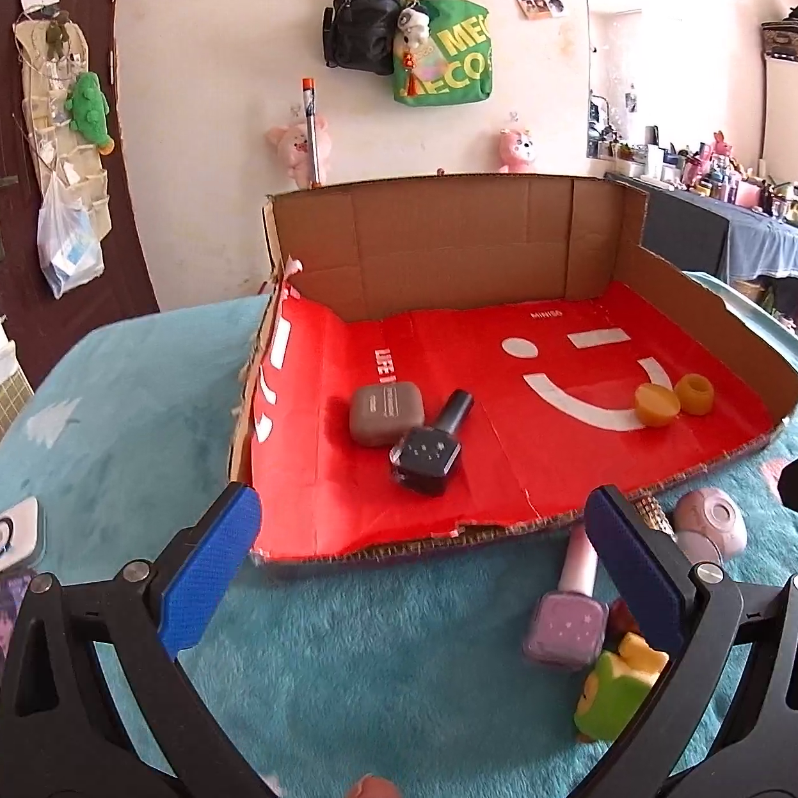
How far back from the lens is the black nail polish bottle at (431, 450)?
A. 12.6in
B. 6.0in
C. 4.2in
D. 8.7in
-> D
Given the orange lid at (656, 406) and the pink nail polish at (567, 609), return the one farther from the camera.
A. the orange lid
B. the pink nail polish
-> A
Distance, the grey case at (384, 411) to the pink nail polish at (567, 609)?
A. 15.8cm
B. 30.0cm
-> A
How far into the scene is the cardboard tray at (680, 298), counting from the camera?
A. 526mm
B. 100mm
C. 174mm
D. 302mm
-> D
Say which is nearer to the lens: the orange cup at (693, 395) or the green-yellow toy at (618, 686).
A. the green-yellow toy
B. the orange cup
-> A
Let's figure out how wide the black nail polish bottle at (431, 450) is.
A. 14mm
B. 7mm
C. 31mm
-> C
